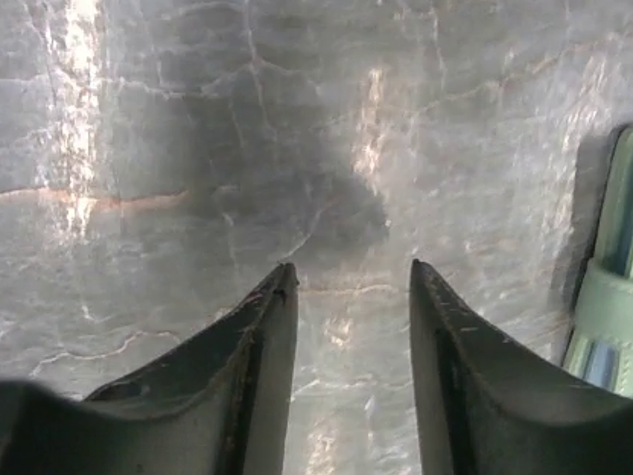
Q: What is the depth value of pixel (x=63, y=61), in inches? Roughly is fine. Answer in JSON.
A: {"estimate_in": 5}
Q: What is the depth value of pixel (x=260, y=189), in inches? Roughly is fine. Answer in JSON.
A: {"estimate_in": 6}
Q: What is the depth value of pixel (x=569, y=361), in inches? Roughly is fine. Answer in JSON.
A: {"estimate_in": 8}
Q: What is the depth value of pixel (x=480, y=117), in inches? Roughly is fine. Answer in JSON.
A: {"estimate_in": 6}
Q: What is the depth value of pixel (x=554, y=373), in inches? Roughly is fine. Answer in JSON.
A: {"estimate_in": 3}
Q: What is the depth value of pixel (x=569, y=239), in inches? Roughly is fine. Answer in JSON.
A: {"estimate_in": 7}
